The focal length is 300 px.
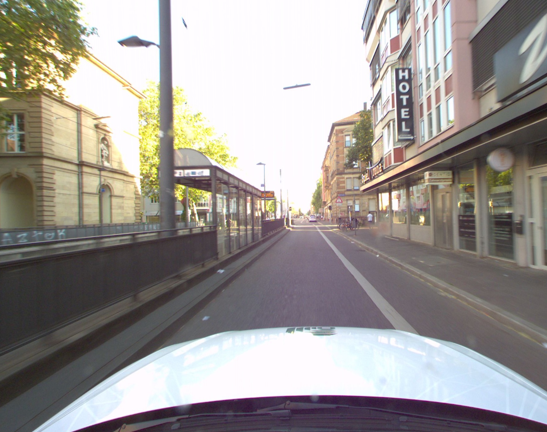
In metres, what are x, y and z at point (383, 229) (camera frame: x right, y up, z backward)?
(7.78, -0.92, -20.30)

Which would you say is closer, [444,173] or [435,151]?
[435,151]

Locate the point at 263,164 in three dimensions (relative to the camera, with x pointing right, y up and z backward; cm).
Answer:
(-49, 325, -1936)

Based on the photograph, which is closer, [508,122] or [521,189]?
[508,122]

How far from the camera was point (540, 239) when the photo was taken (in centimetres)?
621

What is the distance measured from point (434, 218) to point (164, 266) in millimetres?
10554

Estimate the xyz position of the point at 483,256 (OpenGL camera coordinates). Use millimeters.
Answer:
(6272, -1203, -8292)

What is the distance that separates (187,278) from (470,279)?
19.4ft

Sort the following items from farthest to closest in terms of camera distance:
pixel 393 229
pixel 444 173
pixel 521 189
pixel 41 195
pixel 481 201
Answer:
1. pixel 41 195
2. pixel 393 229
3. pixel 444 173
4. pixel 481 201
5. pixel 521 189

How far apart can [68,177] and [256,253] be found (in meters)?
21.8

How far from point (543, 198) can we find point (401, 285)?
376 cm

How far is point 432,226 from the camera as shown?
11678 mm

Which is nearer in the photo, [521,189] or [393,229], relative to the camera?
[521,189]

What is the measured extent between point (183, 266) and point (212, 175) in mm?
3055

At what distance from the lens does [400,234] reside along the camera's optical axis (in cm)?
1653

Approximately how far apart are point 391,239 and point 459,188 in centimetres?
639

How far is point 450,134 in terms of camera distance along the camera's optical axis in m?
8.87

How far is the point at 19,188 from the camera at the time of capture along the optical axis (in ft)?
84.5

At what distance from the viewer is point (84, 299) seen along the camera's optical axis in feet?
11.6

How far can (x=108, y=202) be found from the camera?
30809mm

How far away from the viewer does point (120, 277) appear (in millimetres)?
4215

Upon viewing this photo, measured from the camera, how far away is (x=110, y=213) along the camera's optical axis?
101ft

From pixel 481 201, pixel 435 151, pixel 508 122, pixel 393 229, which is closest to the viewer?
pixel 508 122
